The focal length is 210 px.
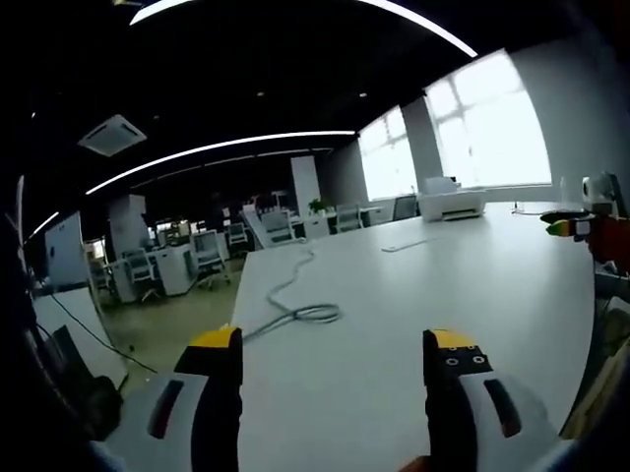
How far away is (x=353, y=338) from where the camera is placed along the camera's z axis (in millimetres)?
230

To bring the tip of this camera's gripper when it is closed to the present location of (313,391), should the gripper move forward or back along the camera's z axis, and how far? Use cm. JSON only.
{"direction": "forward", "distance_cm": 2.6}

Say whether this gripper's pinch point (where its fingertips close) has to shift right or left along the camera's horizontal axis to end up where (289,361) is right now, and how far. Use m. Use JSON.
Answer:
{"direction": "left", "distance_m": 0.042}

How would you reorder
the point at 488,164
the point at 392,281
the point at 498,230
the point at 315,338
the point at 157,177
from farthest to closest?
the point at 157,177, the point at 488,164, the point at 498,230, the point at 392,281, the point at 315,338

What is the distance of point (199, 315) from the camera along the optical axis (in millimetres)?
1898

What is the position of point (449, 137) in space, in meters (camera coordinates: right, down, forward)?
(1.777, -1.463, 2.428)

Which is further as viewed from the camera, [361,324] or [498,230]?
[498,230]

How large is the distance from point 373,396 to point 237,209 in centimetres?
534.2

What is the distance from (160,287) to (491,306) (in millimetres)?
3920

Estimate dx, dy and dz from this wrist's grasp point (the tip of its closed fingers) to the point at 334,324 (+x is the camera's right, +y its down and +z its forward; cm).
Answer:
(1.0, 7.4, 14.9)

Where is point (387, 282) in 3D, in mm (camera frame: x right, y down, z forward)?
(114, 92, 387)

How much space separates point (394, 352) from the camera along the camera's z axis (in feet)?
0.620

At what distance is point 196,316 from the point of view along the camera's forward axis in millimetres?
1882

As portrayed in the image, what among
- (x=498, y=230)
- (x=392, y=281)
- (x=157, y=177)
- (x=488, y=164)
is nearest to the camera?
(x=392, y=281)

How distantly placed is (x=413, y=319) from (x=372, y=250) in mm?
438

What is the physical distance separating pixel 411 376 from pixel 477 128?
3058mm

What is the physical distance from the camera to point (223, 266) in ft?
10.099

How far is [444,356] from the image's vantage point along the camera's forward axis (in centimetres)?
6.9

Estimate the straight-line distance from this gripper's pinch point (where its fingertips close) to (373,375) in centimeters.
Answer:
10.1

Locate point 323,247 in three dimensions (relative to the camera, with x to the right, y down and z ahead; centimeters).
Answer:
(-2.5, 4.8, 87.8)

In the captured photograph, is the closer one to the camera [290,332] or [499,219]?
[290,332]

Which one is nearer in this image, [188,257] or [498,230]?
[498,230]

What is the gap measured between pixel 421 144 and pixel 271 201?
3.910 meters

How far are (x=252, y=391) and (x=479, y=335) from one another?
24.9 centimetres

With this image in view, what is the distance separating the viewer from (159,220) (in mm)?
3854

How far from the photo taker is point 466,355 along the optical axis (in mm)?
65

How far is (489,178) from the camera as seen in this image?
2.028 metres
